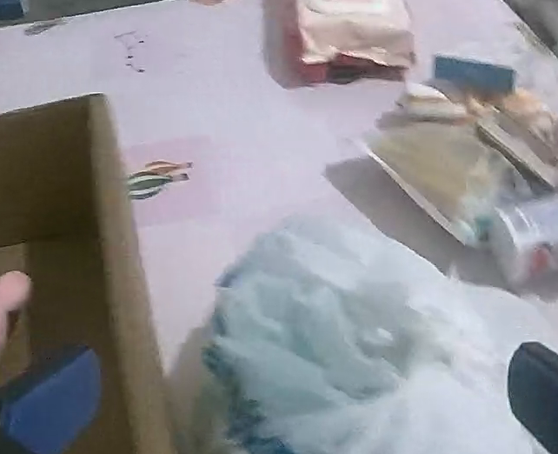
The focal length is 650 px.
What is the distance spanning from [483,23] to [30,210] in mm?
479

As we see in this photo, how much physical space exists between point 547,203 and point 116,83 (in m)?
0.401

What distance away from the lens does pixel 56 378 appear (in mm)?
116

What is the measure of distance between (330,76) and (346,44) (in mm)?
34

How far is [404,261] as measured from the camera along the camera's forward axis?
28.9cm

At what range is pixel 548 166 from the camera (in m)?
0.422

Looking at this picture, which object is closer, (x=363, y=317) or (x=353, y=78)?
(x=363, y=317)

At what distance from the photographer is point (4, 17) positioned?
5.252 ft

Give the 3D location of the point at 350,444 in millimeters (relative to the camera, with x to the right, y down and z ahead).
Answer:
(26, 82, 234)

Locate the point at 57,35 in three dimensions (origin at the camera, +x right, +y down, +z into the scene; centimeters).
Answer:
(-24.6, -21.0, 66.9)

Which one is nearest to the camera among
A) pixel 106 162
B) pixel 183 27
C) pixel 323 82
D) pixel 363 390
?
pixel 363 390

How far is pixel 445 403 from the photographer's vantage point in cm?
23.7

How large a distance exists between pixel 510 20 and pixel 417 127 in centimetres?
26.3

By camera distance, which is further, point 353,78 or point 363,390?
point 353,78

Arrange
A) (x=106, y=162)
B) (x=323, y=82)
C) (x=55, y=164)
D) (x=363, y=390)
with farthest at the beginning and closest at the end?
1. (x=323, y=82)
2. (x=55, y=164)
3. (x=106, y=162)
4. (x=363, y=390)

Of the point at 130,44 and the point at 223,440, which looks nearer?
the point at 223,440

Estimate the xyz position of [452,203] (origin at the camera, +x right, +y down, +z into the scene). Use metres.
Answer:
(0.115, -0.015, 0.422)

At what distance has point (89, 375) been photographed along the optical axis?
0.417ft

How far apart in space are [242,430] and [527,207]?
0.821ft

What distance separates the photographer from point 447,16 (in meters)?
0.642

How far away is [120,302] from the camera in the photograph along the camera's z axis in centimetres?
28.0

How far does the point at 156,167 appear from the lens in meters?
0.512

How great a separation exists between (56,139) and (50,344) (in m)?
0.130
